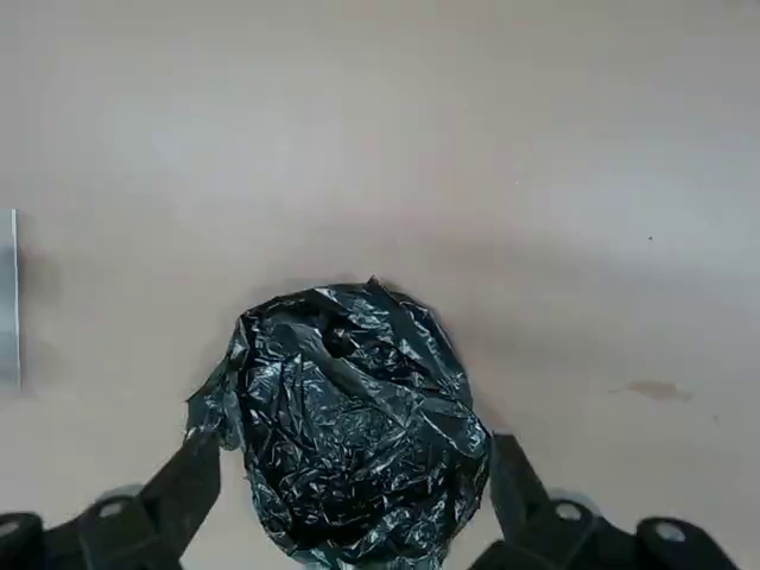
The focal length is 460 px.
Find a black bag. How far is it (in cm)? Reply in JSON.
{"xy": [347, 495], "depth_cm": 59.1}
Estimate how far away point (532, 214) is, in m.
0.54
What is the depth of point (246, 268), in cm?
55.0
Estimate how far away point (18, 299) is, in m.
0.56
